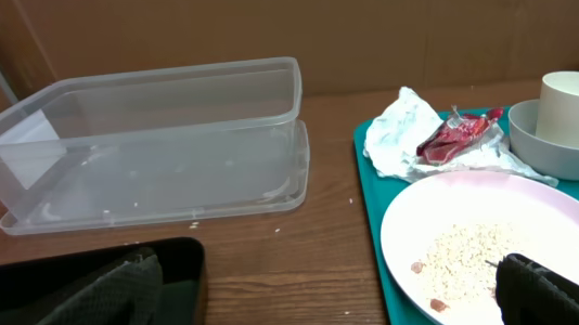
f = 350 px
Operator: Is the pixel column number of the bowl @ [566, 163] lower than that of the image's centre column?
Robot: No
Operator: Would a small rightward step of the gripper, as seen by the wrist camera, shrink its side-to-side gap to the red sauce packet @ [463, 129]?
Robot: Yes
